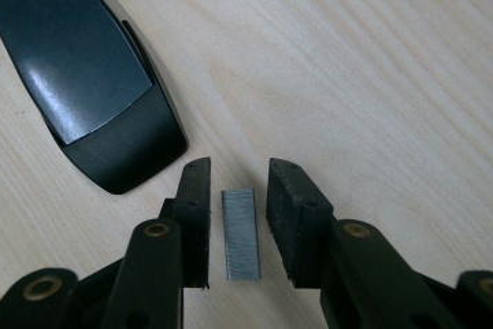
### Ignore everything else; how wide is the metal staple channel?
About 1.2 cm across.

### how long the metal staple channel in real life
It measures roughly 3.3 cm.

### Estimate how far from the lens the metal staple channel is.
Close to 11.1 cm.

